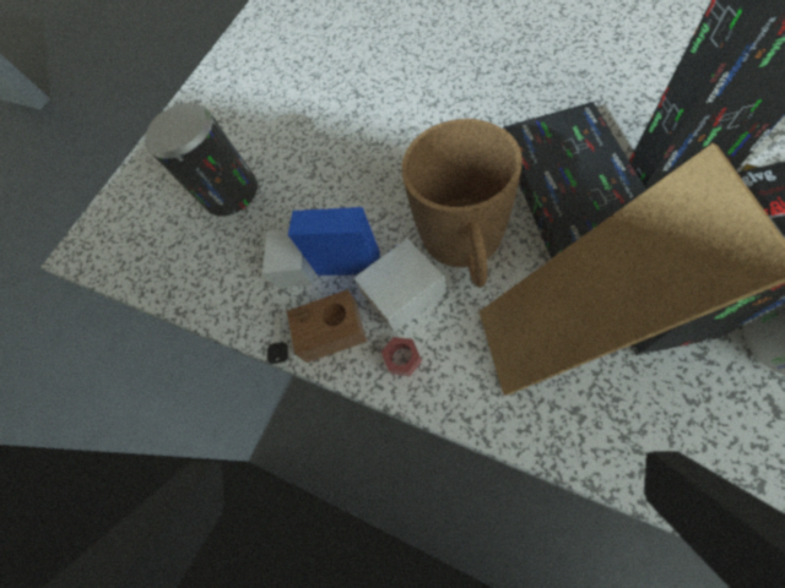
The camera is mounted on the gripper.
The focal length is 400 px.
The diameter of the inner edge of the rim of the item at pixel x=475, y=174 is 0.09 metres.
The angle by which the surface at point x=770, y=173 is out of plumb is 90°.
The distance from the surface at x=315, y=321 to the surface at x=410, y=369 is 0.10 metres.
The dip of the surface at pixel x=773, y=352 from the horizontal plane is 82°.
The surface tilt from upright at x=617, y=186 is 90°.
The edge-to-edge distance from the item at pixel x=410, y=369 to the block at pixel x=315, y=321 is 0.02 metres.
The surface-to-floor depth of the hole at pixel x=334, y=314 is 0.02 metres.
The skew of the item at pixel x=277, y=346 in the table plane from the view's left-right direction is 84°.
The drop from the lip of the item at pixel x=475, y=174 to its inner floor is 0.10 metres.
